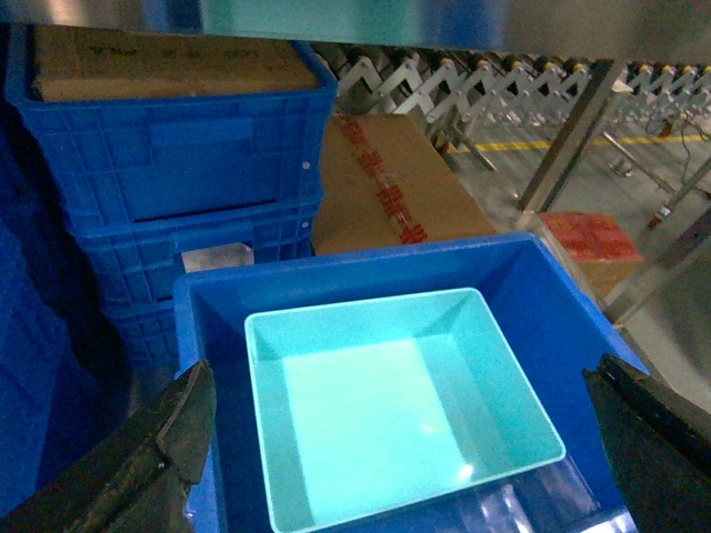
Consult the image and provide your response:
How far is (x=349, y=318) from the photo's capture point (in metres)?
0.586

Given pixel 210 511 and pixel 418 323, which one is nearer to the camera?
pixel 210 511

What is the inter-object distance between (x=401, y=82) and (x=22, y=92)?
34.52 inches

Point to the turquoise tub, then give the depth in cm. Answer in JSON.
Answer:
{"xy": [388, 400], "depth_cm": 60.3}

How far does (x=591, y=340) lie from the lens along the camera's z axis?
54.5 centimetres

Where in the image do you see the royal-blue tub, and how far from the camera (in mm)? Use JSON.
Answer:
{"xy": [218, 334], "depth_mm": 549}

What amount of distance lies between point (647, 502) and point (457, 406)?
1.803 feet

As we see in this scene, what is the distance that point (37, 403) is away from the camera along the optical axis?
20.19 inches

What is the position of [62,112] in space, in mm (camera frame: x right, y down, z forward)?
(-286, -154, 423)

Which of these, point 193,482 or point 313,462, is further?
point 313,462

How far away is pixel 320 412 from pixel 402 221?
42.2cm

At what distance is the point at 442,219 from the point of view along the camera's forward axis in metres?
0.890

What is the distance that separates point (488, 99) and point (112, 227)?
1.035 m

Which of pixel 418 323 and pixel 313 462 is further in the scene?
pixel 418 323

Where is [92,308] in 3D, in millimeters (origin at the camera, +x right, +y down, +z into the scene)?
(-426, 52, 700)

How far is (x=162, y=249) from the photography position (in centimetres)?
58.2

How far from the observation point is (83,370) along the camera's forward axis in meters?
0.680

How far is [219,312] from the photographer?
20.49 inches

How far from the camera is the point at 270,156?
1.831 ft
